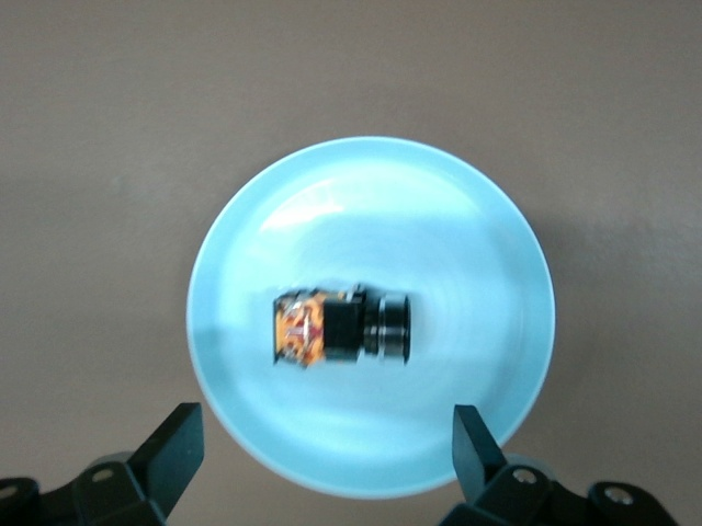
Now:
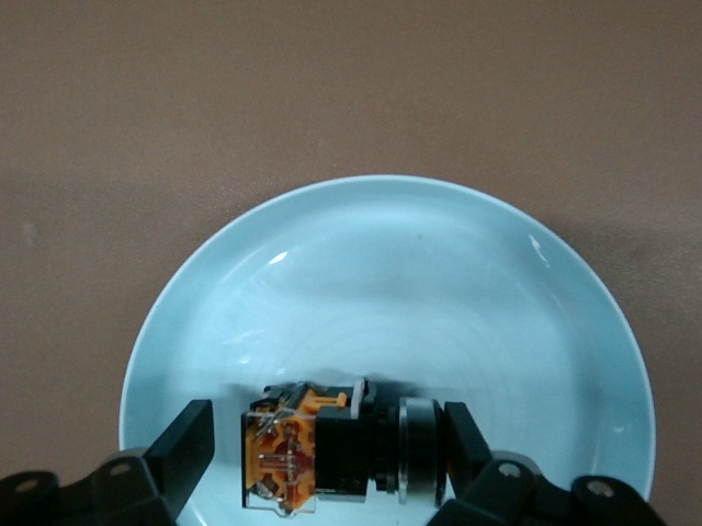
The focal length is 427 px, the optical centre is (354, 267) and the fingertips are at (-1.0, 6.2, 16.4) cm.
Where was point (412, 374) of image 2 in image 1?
[392, 281]
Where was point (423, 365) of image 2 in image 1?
[399, 275]
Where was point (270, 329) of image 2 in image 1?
[292, 247]
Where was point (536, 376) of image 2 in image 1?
[479, 281]
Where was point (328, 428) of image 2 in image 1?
[331, 309]
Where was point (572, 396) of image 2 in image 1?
[504, 293]
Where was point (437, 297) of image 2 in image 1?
[410, 226]
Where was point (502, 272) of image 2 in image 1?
[458, 209]
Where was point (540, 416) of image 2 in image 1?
[481, 309]
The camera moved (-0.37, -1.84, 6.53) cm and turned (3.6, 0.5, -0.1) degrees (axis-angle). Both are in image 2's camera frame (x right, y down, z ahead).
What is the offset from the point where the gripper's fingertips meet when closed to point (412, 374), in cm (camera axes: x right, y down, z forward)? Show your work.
Match in image 1: (392, 281)
Lens distortion: small
Corrected for the turn = (392, 281) rotated by (-3.6, -0.5, 0.1) degrees = (388, 308)
Shift in y = 308 - 374 = -66 px
Pixels from centre = 308 - 267 = 41 px
Depth = (focal length * move down - pixels from centre * move ahead) / shift = (427 * (-1.84) - 41 * 6.53) / (-66) = (-785.68 - 267.73) / (-66) = -1053.41 / (-66) = 16.0 cm
Right of the camera = (x - centre x) * depth / focal length = (412 - 354) * 16.0 / 427 = 2.2 cm
Down from the camera = (y - centre y) * depth / focal length = (374 - 267) * 16.0 / 427 = 4.0 cm
Offset = (right, down, depth) - fingertips = (2.2, 4.0, 16.0) - (-1.0, 6.2, 16.4) = (3.2, -2.2, -0.4) cm
If I closed now, would that point be between the fingertips? no
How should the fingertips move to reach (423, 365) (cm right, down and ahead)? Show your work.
Match in image 1: (399, 275)
Lens distortion: small
Corrected for the turn = (399, 275) rotated by (-3.6, -0.5, 0.1) degrees = (395, 302)
Shift in y = 302 - 365 = -63 px
Pixels from centre = 302 - 267 = 35 px
Depth = (focal length * move down - pixels from centre * move ahead) / shift = (427 * (-1.84) - 35 * 6.53) / (-63) = (-785.68 - 228.55) / (-63) = -1014.23 / (-63) = 16.1 cm
Right of the camera = (x - centre x) * depth / focal length = (423 - 354) * 16.1 / 427 = 2.6 cm
Down from the camera = (y - centre y) * depth / focal length = (365 - 267) * 16.1 / 427 = 3.7 cm
Offset = (right, down, depth) - fingertips = (2.6, 3.7, 16.1) - (-1.0, 6.2, 16.4) = (3.6, -2.5, -0.3) cm
If I closed now, would that point be between the fingertips? no
